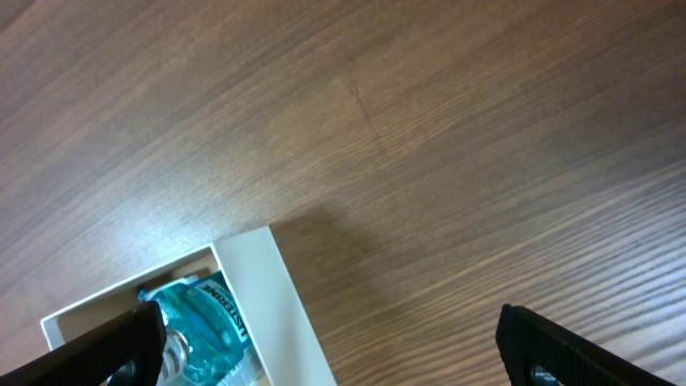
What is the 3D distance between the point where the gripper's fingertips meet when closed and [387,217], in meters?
0.242

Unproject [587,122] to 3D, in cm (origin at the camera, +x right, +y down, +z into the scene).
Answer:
(21.1, -5.9, 29.4)

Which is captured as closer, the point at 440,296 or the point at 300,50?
the point at 440,296

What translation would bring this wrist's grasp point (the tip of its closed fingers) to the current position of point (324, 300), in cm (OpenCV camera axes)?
(-1.5, 7.4, 25.3)

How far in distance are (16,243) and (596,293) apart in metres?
0.642

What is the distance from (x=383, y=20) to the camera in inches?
12.96

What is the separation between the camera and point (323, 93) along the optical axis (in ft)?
1.127

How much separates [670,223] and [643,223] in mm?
18

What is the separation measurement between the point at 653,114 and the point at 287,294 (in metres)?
0.351

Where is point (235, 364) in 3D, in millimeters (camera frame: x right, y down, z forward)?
(-75, 123, 246)

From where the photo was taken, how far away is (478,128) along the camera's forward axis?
31.3cm

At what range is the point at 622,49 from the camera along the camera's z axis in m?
0.287

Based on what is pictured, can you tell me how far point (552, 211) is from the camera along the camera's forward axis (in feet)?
0.989

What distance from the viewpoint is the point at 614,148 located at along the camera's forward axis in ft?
0.950

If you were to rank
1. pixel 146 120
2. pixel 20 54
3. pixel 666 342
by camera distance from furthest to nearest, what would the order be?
1. pixel 20 54
2. pixel 146 120
3. pixel 666 342

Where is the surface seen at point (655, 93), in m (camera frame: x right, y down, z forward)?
(0.259, -0.080, 0.282)

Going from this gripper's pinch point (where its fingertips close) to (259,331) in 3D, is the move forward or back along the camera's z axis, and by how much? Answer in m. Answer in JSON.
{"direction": "forward", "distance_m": 0.167}

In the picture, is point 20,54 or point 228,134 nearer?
point 228,134

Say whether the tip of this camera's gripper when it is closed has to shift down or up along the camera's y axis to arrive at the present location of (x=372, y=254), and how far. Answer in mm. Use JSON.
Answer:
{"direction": "down", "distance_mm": 26}

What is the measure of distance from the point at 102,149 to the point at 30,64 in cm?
14.8

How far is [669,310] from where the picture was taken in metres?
0.285

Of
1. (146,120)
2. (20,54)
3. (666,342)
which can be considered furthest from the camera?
(20,54)

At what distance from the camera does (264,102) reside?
0.357 m

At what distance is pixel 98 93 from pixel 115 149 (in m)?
0.069

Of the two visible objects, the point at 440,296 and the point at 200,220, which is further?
the point at 200,220

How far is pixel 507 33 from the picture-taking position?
1.003ft

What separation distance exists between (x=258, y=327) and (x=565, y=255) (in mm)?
265
